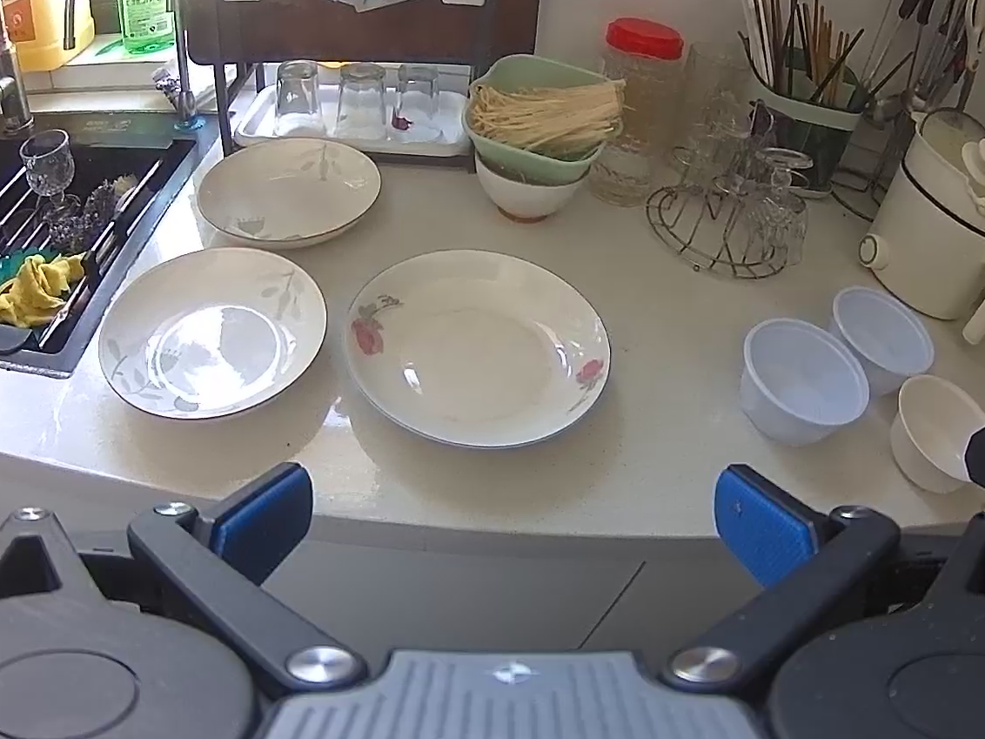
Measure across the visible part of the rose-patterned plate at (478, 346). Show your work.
Physical size ≈ 20.4 cm
Edges: (344, 349), (612, 349)
Size in the image = 612 − 344 = 268 px
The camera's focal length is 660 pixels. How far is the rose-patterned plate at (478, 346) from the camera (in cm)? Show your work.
Distance = focal length × physical size / size in the image = 660 × 20.4 / 268 = 50.2 cm
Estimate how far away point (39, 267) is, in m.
0.578
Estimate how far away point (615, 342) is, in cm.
56.6
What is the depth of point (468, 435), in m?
0.454
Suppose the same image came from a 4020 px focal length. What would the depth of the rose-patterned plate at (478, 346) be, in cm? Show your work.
Distance = focal length × physical size / size in the image = 4020 × 20.4 / 268 = 306.0 cm
